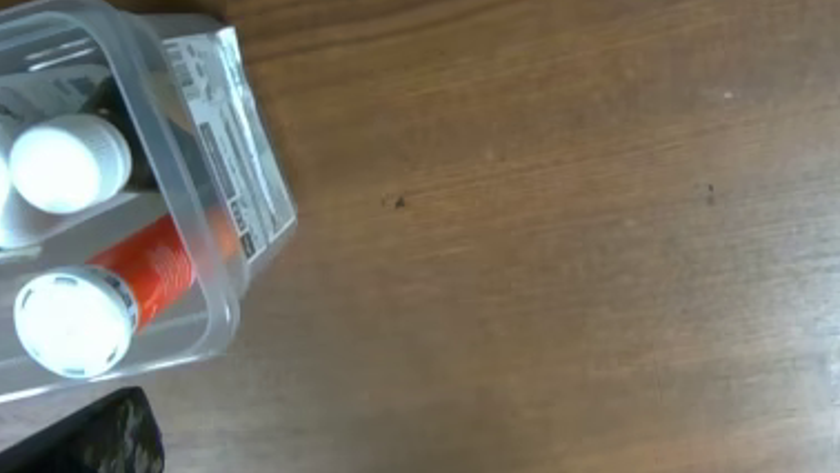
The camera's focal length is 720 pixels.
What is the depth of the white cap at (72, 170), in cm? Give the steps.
Physical span ~ 2.9 cm
Edges: (55, 118), (85, 206)
Span in pixels = sqrt((85 - 55)**2 + (206 - 118)**2) = 93 px
Distance from the camera = focal length * physical span / span in pixels = 720 * 2.9 / 93 = 22.5 cm
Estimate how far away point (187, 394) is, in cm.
38.1
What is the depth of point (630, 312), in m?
0.342
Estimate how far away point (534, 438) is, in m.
0.365
